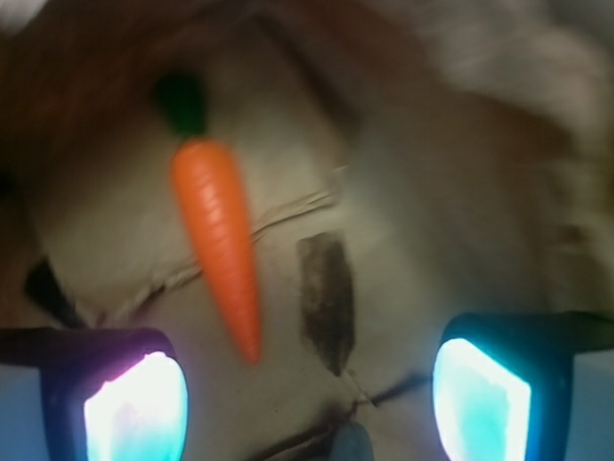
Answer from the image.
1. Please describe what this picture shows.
An orange carrot with a green top lies on a creased, brownish surface beside a dark, flat, elongated piece, with two brightly lit gripper fingers at the lower edges.
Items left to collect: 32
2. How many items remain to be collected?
32 items
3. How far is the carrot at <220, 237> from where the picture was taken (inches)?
6.1 in.
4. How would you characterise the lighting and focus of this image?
The scene is dim and partly blurred, with overexposed glare on the gripper fingers.
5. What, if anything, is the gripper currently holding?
Nothing; the gripper is open.
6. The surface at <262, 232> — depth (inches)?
6.8 in.
